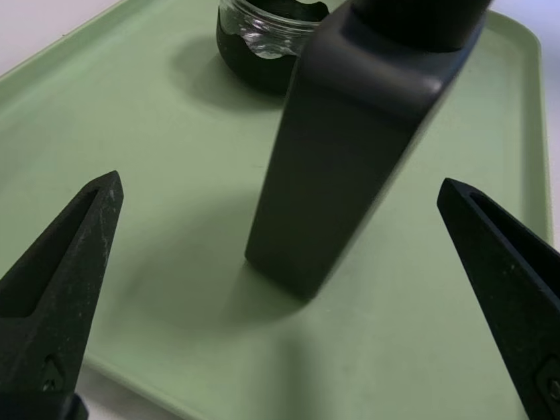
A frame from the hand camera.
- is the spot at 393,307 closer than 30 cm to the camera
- yes
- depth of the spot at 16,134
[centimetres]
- 19.4 cm
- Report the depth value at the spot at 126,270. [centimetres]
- 16.4 cm
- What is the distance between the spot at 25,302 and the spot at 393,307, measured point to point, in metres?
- 0.143 m
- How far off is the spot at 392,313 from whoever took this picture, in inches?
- 7.1 in
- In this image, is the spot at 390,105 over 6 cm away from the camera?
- yes
